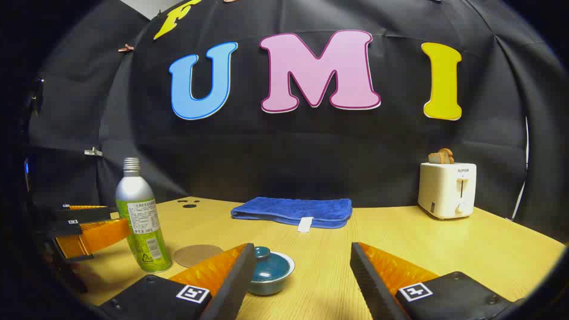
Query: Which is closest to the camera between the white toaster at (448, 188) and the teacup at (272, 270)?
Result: teacup
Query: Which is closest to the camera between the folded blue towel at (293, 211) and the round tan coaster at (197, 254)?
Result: round tan coaster
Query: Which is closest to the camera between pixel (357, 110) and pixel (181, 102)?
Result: pixel (357, 110)
